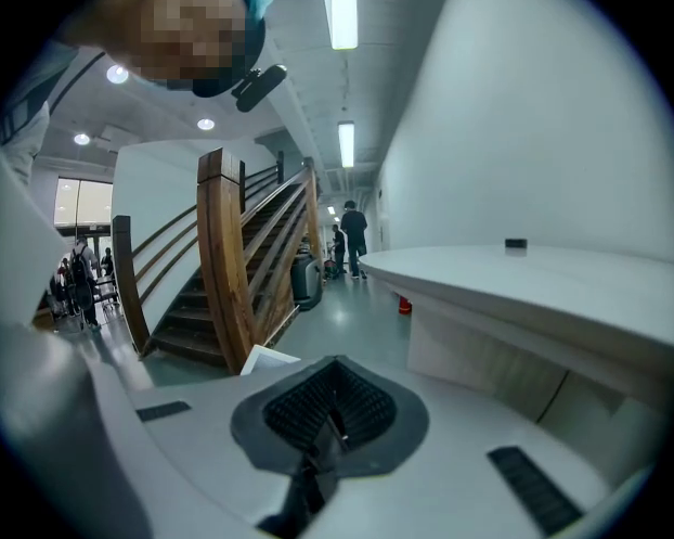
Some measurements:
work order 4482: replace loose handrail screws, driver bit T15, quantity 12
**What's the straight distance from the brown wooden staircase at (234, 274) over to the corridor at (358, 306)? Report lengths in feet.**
approx. 5.1 feet

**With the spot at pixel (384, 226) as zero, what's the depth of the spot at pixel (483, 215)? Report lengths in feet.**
approx. -7.2 feet

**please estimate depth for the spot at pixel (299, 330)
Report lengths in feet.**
approx. 4.9 feet

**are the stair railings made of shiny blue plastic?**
no, they're brown wood

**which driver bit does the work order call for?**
the work order calls for a T15 bit.

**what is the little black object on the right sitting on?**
the white table

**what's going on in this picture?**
it's a fisheye view from a gripper inside a white-walled building, with a wooden staircase, a round-edged white table and some people standing further back.

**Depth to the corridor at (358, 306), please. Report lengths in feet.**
approx. 6.5 feet

